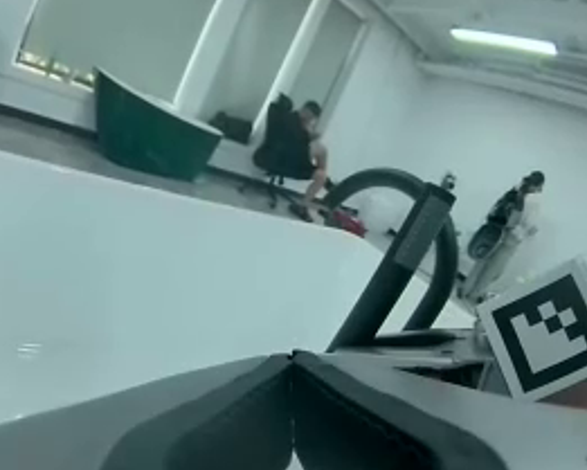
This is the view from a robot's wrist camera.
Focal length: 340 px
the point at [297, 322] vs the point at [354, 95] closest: The point at [297, 322]
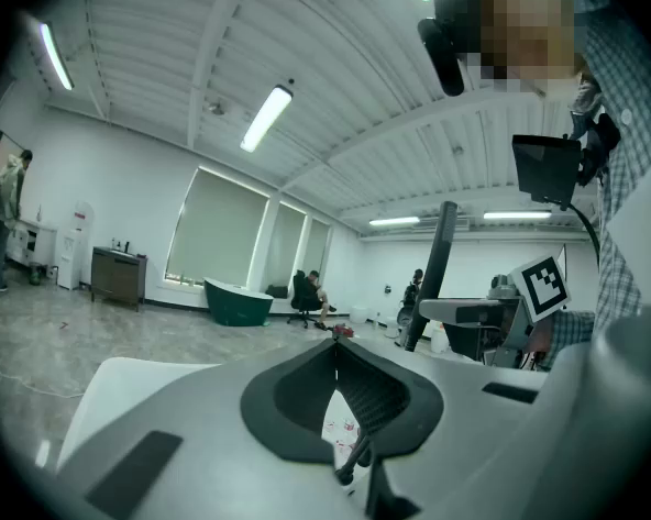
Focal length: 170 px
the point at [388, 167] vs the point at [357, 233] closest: The point at [388, 167]
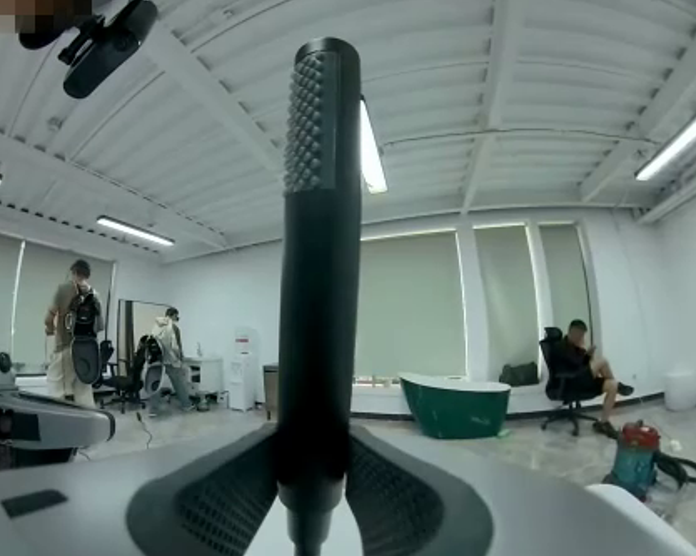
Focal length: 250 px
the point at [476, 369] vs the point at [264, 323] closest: The point at [476, 369]
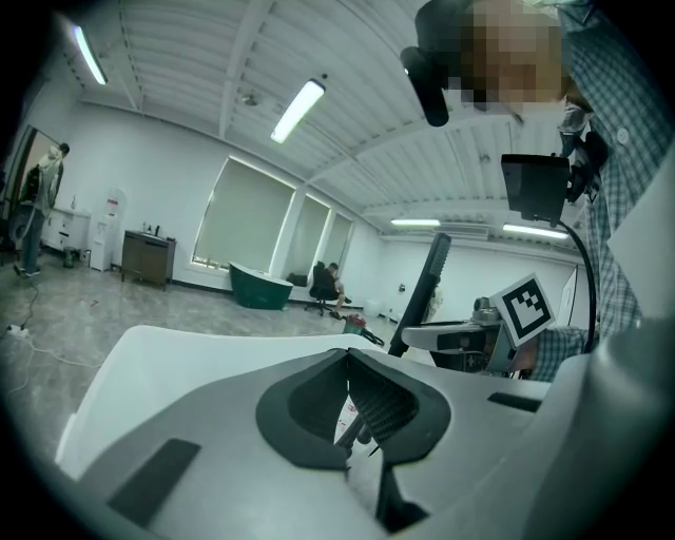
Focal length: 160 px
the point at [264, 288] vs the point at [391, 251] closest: The point at [264, 288]
